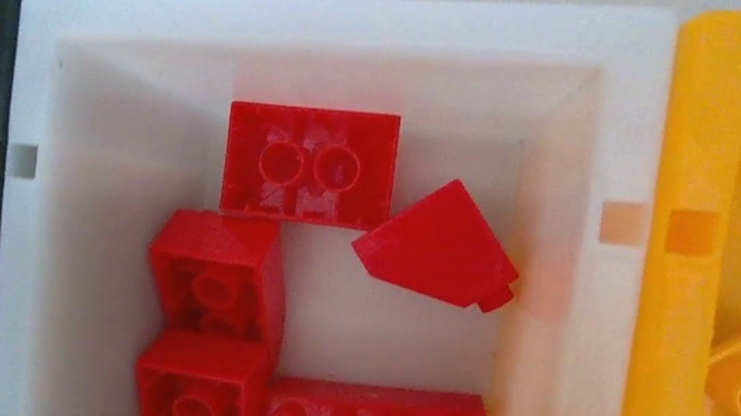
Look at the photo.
To grasp the red lego at column 309, row 165, what opening width is needed in centimetres? Roughly is fine. Tell me briefly.
I'd estimate 3 cm.
Quick one: depth of the white container at column 533, row 103 in centimetres? Roughly is fine. Tell me briefly.
That's 12 cm.
Longest visible extent of the red lego at column 309, row 165 in centimetres? Roughly is fine. Tell me briefly.
Somewhere around 4 cm.
distance from camera to the red lego at column 309, row 165 in centimetres? Roughly is fine. Tell me briefly.
Close to 14 cm.
What's the distance from my viewpoint to the yellow container at column 711, row 279 in centimetres? Roughly is fine. Tell me briefly.
9 cm from the camera.
